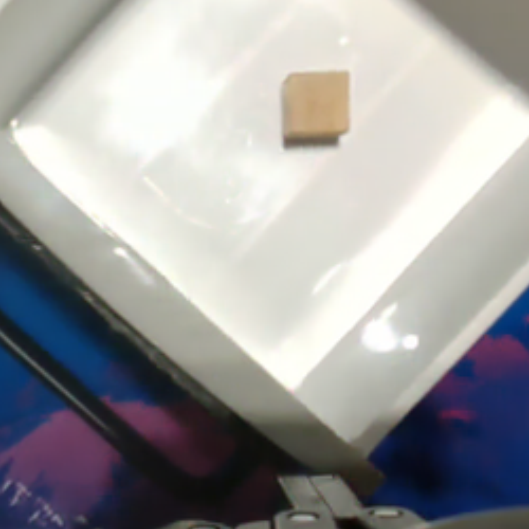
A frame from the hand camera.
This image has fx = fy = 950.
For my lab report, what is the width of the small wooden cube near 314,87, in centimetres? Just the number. 2.1
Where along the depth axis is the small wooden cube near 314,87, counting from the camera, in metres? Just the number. 0.312
